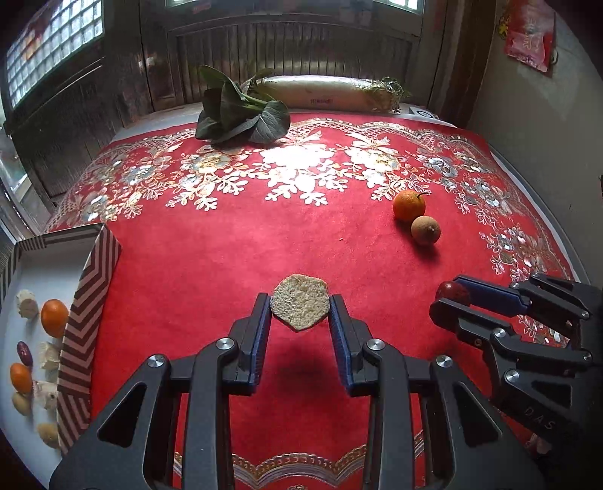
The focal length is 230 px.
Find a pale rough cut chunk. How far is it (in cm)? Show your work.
Location: (300, 300)
Endpoints: (278, 285), (325, 316)
Apparent span = sqrt((325 - 278)^2 + (316 - 285)^2) = 56 px
Real span: about 2.9 cm
Distance from the camera = focal length * real span / apparent span = 230 * 2.9 / 56 = 11.9 cm
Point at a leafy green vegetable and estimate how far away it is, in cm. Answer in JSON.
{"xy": [231, 113], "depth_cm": 26.9}
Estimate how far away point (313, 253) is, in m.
0.183
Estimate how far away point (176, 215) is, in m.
0.206
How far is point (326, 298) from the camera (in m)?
0.114
